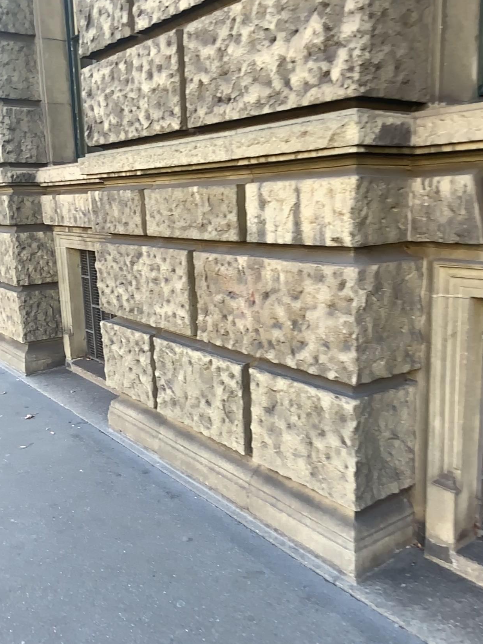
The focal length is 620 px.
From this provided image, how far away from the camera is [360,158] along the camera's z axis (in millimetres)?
2283

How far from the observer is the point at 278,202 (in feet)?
8.13

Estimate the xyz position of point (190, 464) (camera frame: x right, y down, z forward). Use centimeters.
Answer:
(-27, 76, 334)

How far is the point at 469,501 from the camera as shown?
8.27 ft

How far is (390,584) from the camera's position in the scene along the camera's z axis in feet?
7.93

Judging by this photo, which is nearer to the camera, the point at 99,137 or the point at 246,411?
the point at 246,411

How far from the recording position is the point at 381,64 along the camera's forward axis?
2.17 meters

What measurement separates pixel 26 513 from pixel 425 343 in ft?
6.92

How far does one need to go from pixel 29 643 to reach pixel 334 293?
1.66m

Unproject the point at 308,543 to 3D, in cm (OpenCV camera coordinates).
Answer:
(28, 94, 263)

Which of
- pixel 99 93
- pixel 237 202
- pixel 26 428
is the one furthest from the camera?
pixel 26 428

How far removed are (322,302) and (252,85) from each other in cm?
93

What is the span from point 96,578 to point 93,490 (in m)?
0.81

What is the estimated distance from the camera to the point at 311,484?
257 centimetres

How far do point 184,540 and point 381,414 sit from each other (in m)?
1.07

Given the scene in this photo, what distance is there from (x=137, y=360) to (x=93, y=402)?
129cm

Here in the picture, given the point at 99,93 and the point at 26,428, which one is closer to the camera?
the point at 99,93

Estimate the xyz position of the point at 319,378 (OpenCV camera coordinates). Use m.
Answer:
(0.31, 0.23, 2.46)

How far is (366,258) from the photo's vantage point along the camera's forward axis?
2.38 metres

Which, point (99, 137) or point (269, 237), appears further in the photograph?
point (99, 137)

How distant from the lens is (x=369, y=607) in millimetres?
2290

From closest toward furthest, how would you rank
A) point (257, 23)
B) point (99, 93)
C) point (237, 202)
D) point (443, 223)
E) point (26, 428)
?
point (443, 223) < point (257, 23) < point (237, 202) < point (99, 93) < point (26, 428)

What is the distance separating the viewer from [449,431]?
96.0 inches
